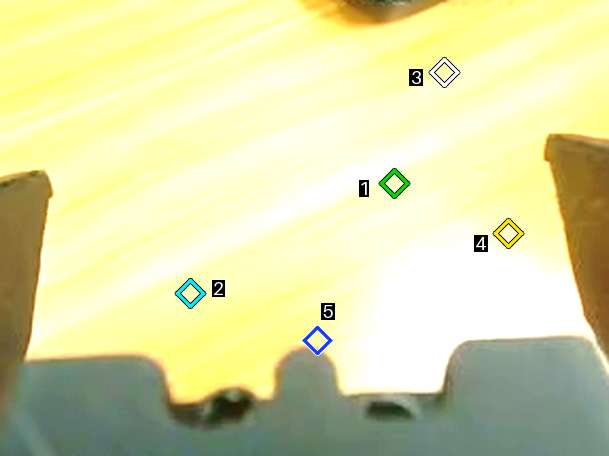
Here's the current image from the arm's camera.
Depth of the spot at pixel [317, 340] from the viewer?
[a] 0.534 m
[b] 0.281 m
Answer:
[b]
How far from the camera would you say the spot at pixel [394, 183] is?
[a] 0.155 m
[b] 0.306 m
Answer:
[b]
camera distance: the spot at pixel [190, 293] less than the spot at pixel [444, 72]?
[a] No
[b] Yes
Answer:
[b]
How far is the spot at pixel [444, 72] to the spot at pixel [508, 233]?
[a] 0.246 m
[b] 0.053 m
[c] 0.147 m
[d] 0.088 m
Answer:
[d]
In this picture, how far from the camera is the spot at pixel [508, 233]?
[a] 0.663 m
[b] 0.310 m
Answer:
[b]
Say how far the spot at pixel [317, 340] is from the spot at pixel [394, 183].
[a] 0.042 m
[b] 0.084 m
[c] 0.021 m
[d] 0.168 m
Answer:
[b]
